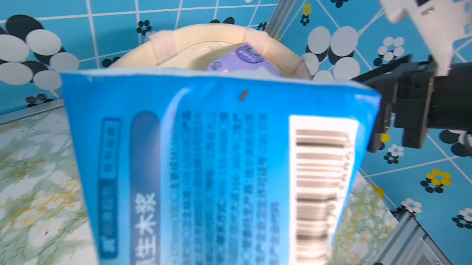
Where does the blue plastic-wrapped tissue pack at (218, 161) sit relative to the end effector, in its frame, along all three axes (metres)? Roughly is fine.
0.00 m right, then 0.06 m up, then 0.02 m back

